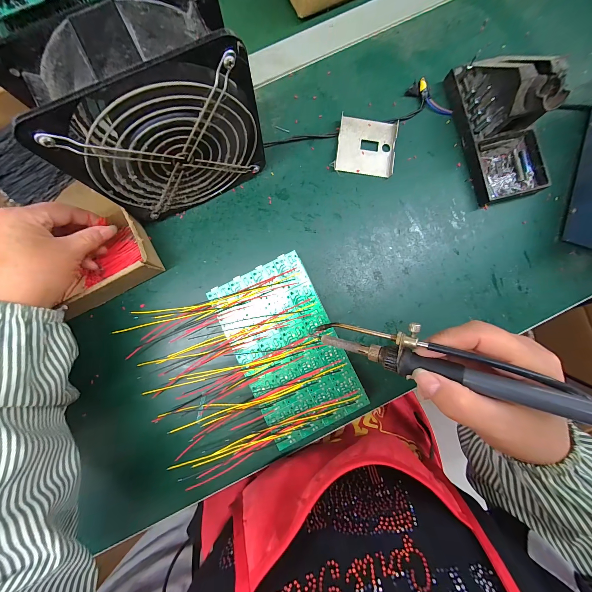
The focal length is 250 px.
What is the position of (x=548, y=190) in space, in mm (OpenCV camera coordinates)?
(314, -131, 312)

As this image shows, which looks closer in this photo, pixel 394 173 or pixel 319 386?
pixel 319 386

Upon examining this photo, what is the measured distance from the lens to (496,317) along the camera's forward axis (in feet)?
0.972

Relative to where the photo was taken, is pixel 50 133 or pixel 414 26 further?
pixel 414 26

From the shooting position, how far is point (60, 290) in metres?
0.214

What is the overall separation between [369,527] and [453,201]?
0.342 meters

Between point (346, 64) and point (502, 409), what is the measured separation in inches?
15.65

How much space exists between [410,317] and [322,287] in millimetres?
108

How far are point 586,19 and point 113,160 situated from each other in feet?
1.992

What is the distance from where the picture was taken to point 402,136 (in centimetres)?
30.5

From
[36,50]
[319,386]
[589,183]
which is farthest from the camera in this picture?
[589,183]

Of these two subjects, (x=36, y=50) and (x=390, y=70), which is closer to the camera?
(x=36, y=50)

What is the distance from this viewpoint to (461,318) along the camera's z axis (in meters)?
0.296

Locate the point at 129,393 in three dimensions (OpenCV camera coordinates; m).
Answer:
(-0.187, 0.110, 0.281)

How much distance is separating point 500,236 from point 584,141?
0.168 metres

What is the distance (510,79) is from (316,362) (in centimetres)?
34.6

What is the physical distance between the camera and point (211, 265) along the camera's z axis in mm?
292

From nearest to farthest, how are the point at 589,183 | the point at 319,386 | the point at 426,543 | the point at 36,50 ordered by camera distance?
the point at 36,50, the point at 426,543, the point at 319,386, the point at 589,183

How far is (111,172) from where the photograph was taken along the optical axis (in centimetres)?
19.7

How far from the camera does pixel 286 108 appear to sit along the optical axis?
1.004 feet

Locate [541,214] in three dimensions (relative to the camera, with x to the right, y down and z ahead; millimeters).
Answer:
(306, -102, 312)

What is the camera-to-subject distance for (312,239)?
11.63 inches

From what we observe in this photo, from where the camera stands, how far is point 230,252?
0.294 m
